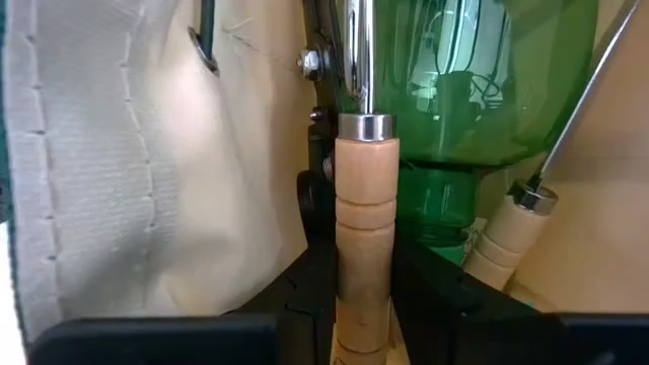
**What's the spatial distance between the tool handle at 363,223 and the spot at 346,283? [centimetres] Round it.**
2 centimetres

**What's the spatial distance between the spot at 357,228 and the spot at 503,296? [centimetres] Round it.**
4 centimetres

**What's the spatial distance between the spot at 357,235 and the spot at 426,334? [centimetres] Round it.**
3 centimetres

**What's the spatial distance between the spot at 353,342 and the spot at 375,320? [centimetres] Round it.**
1 centimetre

